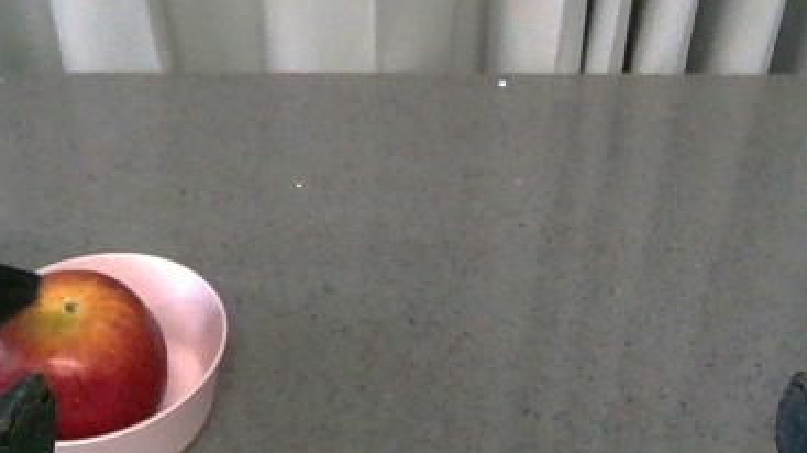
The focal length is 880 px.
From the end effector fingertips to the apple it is 279 mm.
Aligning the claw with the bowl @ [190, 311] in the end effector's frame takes 82 mm left and 185 mm down.
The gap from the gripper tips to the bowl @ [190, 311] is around 330 mm.
